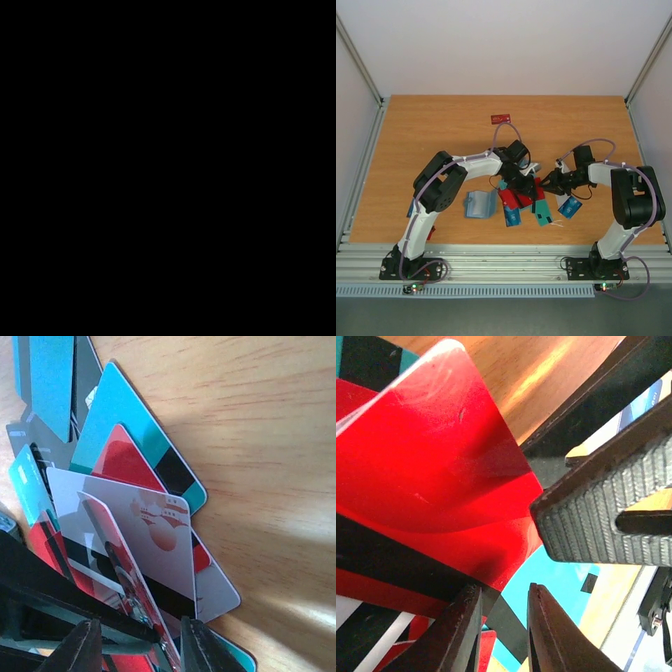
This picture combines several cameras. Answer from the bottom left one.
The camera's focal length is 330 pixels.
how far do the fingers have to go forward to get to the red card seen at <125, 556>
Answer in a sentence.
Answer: Looking down the gripper's axis, the fingertips are behind the red card seen at <125, 556> by 4.0 centimetres.
